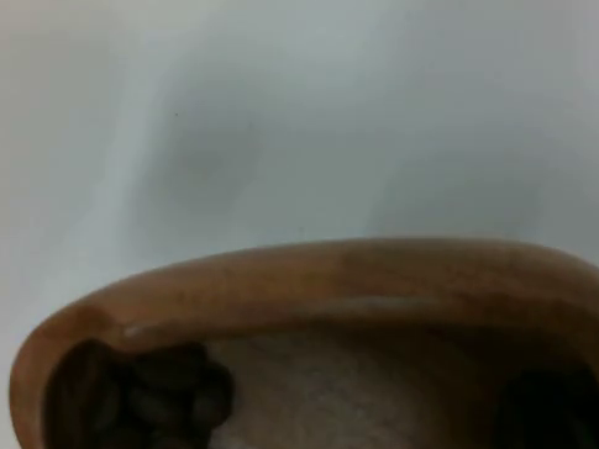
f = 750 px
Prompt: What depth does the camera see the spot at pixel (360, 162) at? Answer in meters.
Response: 0.196 meters

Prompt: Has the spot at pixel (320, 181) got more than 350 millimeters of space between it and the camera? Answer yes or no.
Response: no

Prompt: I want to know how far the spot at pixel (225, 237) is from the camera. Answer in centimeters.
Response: 19.8 centimeters

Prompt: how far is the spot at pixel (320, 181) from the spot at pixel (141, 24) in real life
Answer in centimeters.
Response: 6.2 centimeters

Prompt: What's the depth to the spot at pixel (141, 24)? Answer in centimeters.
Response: 19.6 centimeters

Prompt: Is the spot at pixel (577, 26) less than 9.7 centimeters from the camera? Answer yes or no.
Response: no

